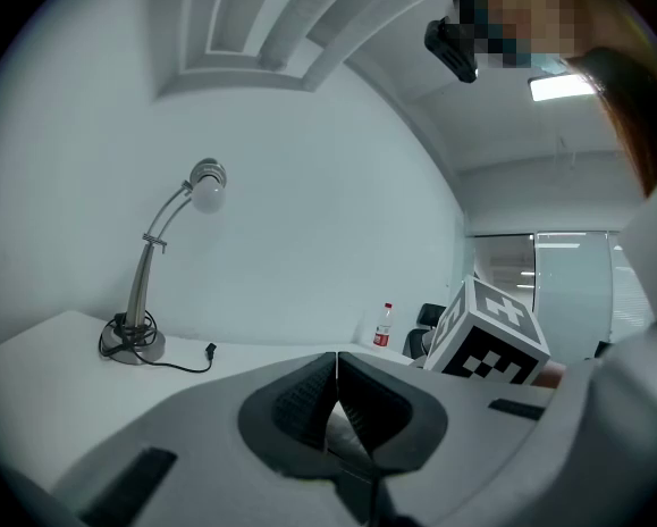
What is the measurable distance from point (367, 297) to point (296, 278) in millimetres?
390

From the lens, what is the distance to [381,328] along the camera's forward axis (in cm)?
71.2

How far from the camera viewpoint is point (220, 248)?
0.48 m

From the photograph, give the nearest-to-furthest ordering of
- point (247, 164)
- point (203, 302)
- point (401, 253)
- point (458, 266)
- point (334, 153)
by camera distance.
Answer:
1. point (203, 302)
2. point (247, 164)
3. point (334, 153)
4. point (401, 253)
5. point (458, 266)

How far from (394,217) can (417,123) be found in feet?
5.30

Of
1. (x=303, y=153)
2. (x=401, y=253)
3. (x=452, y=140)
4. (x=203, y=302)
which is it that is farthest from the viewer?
(x=452, y=140)

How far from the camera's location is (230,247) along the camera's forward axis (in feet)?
1.64

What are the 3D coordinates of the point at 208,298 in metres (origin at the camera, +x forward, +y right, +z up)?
(0.458, -0.366, -0.103)

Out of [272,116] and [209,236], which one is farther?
[272,116]

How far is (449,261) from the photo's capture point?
1550 mm

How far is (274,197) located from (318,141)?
35.0 centimetres

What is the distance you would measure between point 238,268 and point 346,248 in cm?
44.7

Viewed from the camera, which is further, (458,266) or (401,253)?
(458,266)

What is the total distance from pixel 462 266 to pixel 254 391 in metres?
2.40

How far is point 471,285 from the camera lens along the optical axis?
0.10 m

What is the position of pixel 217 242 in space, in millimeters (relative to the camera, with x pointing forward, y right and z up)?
(477, -341, 66)

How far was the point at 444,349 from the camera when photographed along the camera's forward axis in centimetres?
8.3

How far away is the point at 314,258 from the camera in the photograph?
667 mm

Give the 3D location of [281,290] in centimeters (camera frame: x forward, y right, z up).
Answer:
(59.2, -16.5, -9.4)

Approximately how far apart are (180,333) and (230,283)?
22.1 cm

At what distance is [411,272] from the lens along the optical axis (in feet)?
3.54

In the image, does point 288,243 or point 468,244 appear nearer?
point 288,243

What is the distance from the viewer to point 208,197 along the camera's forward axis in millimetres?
201
